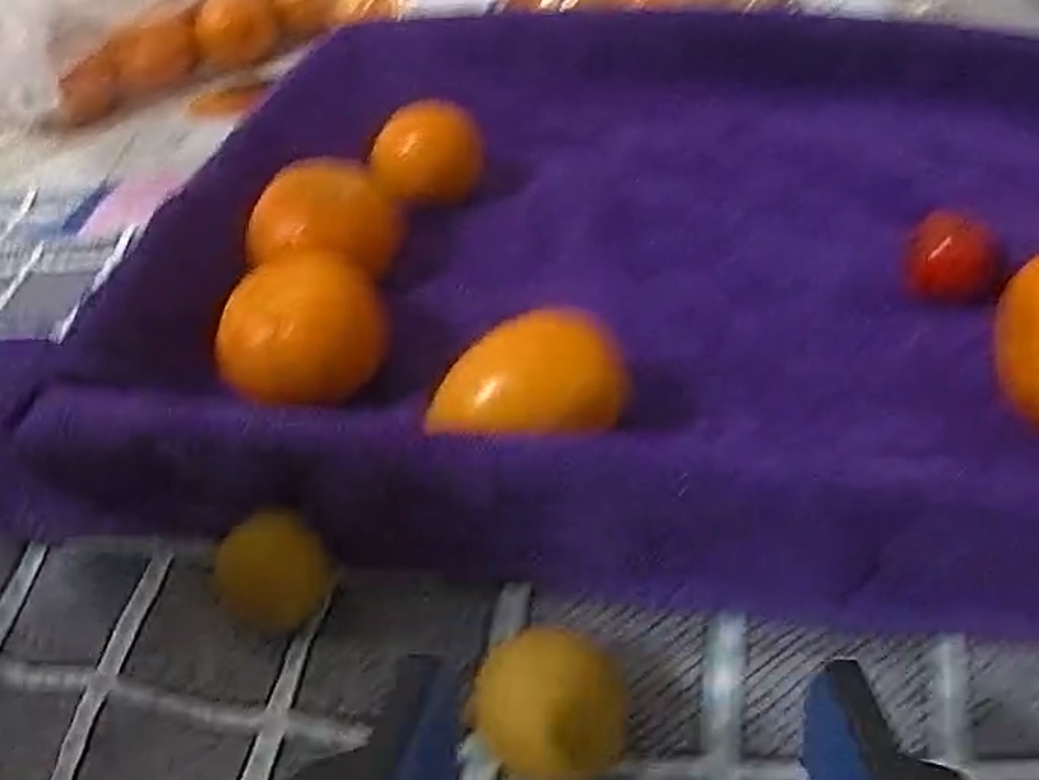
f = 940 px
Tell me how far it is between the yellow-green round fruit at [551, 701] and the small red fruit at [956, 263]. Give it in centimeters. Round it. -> 15cm
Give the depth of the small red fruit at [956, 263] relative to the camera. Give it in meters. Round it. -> 0.22m
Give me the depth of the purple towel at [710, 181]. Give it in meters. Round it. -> 0.27m
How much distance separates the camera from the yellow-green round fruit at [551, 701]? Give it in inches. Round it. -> 6in
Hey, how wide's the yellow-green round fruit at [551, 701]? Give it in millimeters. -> 25mm
